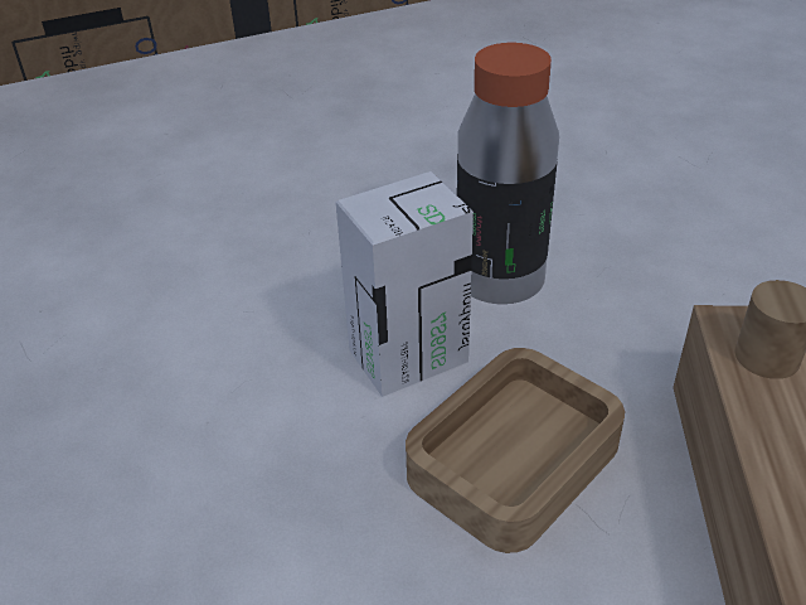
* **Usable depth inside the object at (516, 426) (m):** 0.012 metres
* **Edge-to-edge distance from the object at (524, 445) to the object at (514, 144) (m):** 0.048 metres
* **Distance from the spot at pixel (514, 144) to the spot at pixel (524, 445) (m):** 0.118 metres
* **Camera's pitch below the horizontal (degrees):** 41 degrees
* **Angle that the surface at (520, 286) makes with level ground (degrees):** 90 degrees
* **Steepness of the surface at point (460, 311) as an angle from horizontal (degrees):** 90 degrees
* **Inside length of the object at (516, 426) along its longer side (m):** 0.062 metres
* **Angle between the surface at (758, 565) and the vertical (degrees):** 0 degrees
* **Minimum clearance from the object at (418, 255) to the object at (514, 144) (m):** 0.024 metres
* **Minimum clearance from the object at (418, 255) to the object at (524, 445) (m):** 0.018 metres
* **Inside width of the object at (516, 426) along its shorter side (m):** 0.044 metres
